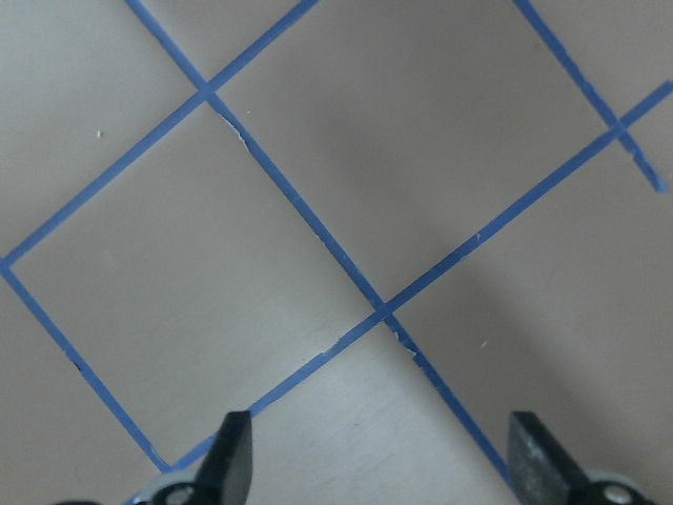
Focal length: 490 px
Estimate depth: the point at x=631, y=410. Answer in a sentence.
Relative to the camera, the point at x=631, y=410 sits at a depth of 41.4 centimeters.

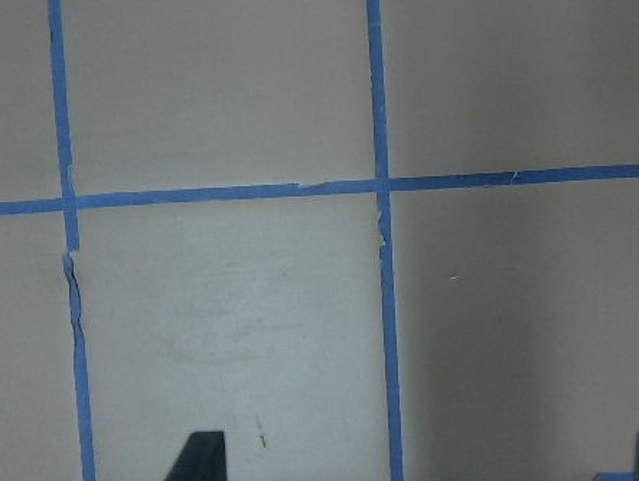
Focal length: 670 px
Estimate depth: the point at x=88, y=393. Answer in a sentence.
Relative to the camera, the point at x=88, y=393 sits at a depth of 54.4 centimeters.

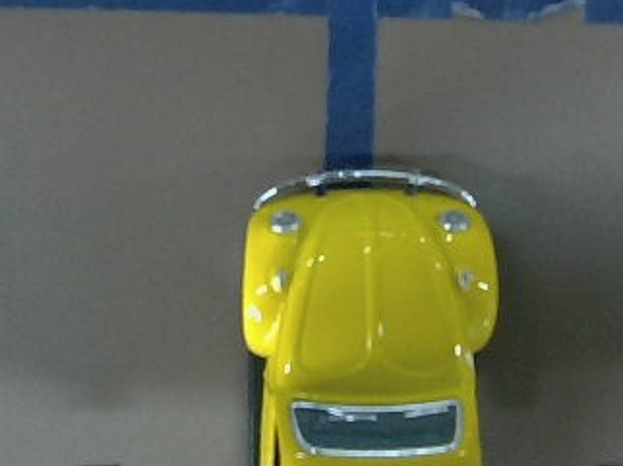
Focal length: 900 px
Estimate depth: the point at x=416, y=320. Answer in a sentence.
Relative to the camera, the point at x=416, y=320 sits at a depth of 16.1 centimeters.

